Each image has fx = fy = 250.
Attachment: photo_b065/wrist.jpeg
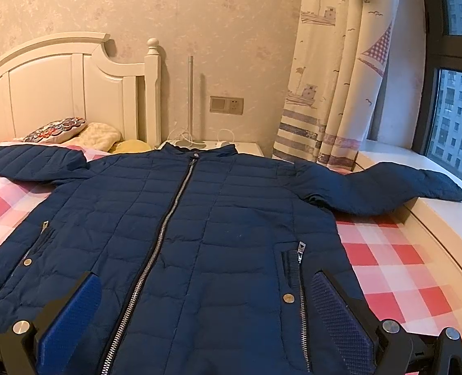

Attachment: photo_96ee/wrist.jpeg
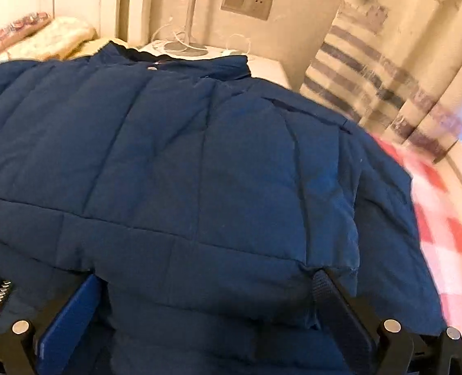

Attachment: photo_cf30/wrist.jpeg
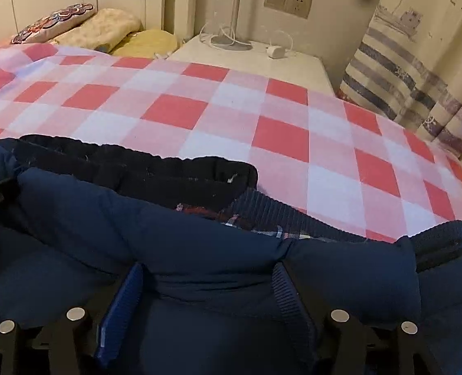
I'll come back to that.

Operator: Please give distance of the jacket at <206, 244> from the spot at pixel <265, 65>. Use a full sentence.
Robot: As the crow flies, the jacket at <206, 244> to the spot at pixel <265, 65> is 757 millimetres.
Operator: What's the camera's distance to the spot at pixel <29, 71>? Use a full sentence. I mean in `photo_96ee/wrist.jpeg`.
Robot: The spot at pixel <29, 71> appears at a camera distance of 160 millimetres.
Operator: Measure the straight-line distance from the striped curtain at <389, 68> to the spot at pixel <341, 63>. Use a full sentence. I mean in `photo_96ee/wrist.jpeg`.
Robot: Going straight from the striped curtain at <389, 68> to the spot at pixel <341, 63> covers 155 millimetres.
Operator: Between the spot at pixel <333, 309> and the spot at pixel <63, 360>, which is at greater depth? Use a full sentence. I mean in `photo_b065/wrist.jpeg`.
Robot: Comparing the spot at pixel <333, 309> with the spot at pixel <63, 360>, the object at greater depth is the spot at pixel <333, 309>.
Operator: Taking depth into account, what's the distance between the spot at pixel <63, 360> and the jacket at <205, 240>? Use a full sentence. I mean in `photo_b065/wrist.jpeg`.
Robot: The distance of the spot at pixel <63, 360> from the jacket at <205, 240> is about 274 millimetres.
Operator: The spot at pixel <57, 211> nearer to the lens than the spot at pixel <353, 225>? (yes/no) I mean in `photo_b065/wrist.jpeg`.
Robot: yes
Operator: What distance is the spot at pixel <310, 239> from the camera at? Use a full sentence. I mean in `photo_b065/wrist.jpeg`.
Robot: From where the picture was taken, the spot at pixel <310, 239> is about 350 millimetres away.
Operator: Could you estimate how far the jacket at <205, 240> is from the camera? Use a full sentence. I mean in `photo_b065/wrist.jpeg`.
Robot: From the lens, the jacket at <205, 240> is about 332 millimetres away.
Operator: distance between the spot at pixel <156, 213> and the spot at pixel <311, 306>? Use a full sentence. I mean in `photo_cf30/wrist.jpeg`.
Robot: The distance from the spot at pixel <156, 213> to the spot at pixel <311, 306> is 78 millimetres.
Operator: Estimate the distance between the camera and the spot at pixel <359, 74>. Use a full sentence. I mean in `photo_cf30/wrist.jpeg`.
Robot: The depth of the spot at pixel <359, 74> is 635 millimetres.
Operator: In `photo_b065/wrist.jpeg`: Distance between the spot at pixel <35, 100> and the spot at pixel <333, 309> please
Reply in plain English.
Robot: Straight-line distance, the spot at pixel <35, 100> to the spot at pixel <333, 309>: 1730 millimetres.
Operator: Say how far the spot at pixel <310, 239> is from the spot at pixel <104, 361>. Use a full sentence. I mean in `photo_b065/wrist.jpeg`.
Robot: The actual distance between the spot at pixel <310, 239> and the spot at pixel <104, 361> is close to 304 millimetres.
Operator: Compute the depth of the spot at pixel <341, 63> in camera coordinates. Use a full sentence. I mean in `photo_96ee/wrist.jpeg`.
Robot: The spot at pixel <341, 63> is at a depth of 584 millimetres.
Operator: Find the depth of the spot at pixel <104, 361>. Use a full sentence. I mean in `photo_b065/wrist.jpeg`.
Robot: The camera is separated from the spot at pixel <104, 361> by 158 millimetres.
